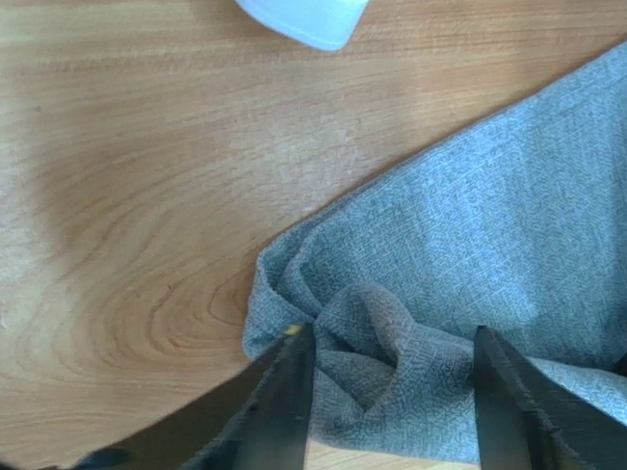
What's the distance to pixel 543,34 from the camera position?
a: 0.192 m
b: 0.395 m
a
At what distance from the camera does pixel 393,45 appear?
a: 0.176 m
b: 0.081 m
a
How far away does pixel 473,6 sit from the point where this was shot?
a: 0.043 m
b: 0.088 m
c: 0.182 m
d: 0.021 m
c
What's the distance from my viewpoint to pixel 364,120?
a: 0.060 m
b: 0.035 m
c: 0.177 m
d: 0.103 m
c
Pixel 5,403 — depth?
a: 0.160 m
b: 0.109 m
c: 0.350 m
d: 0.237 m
a
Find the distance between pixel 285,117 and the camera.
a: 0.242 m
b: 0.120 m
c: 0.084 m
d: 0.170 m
d
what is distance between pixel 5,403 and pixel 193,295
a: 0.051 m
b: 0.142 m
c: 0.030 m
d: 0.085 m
a
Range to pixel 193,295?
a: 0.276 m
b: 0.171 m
b
